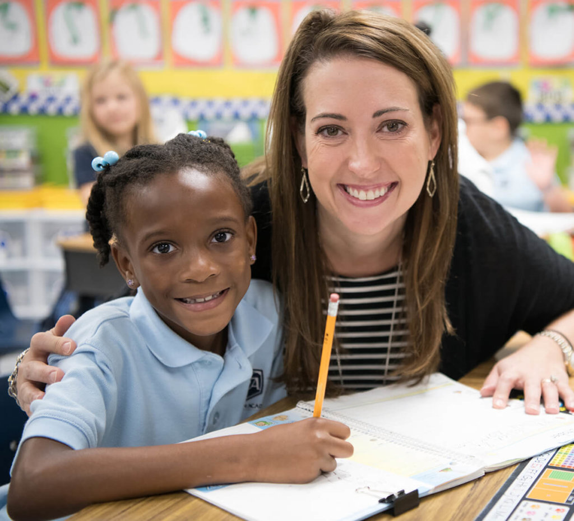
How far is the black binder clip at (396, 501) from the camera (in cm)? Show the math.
Opposite edges: (378, 501), (419, 498)
Actual size ≈ 4.8 cm
Size in pixels = √((419 - 378)² + (501 - 498)²) = 41 px
Focal length ≈ 670 px
Depth = focal length × actual size / size in pixels = 670 × 4.8 / 41 = 78.4 cm
